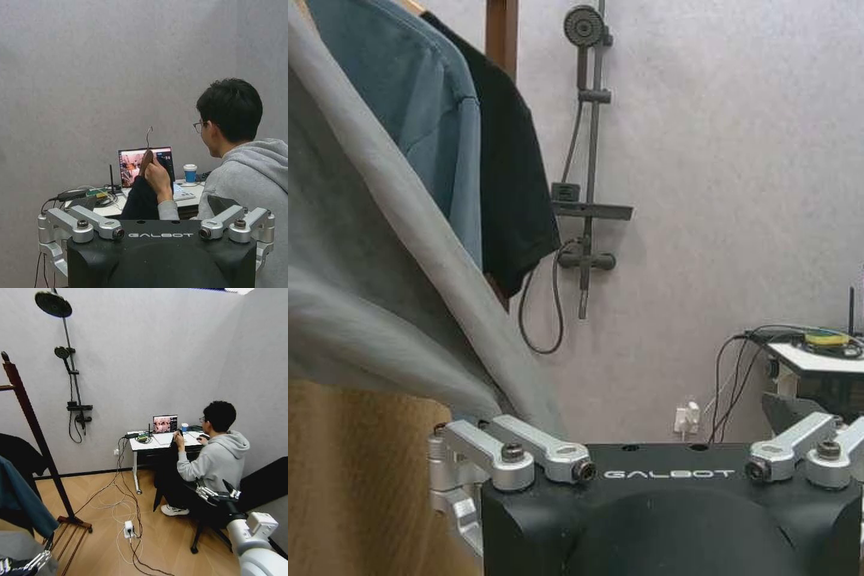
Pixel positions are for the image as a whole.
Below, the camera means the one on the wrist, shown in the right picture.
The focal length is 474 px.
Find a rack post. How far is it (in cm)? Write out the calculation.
Location: (501, 29)
Opposite edges: (485, 40), (518, 40)
Apparent size = 518 − 485 = 33 px
Actual size ≈ 5.1 cm
Distance = focal length × actual size ÷ apparent size = 474 × 5.1 ÷ 33 = 73.3 cm
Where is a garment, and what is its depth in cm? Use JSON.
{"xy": [514, 180], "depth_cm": 47.3}
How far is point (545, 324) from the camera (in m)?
1.60
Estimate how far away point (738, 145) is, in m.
1.56
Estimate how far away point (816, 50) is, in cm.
153.7
